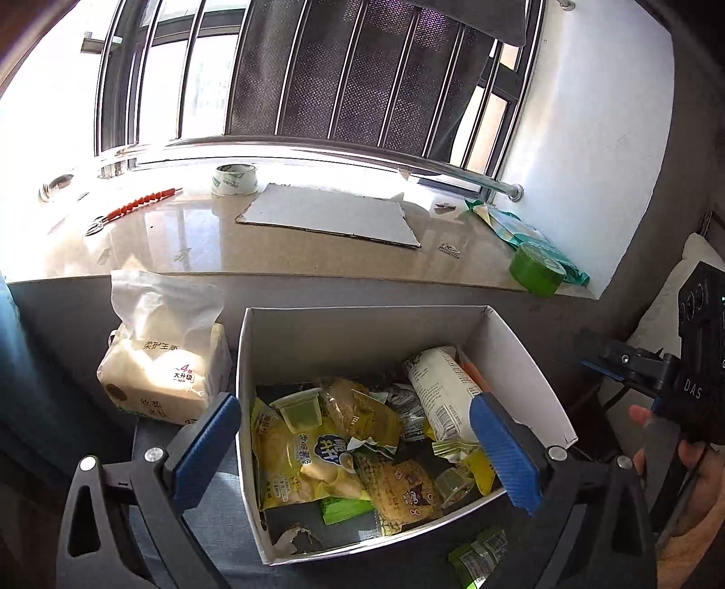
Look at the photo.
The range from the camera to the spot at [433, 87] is 50.9cm.
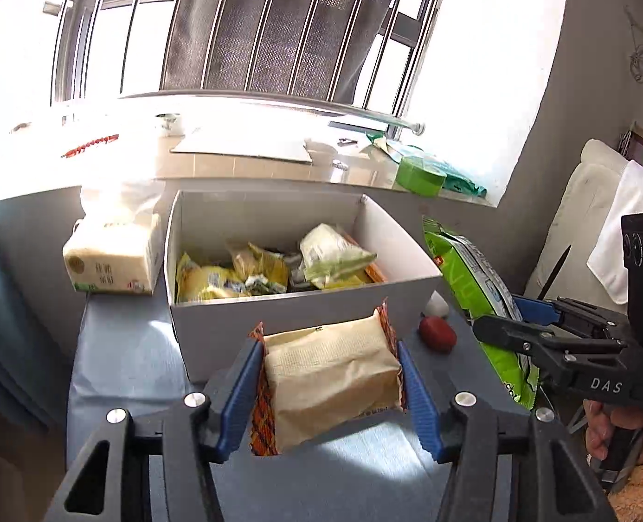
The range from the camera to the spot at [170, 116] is 53.8cm.
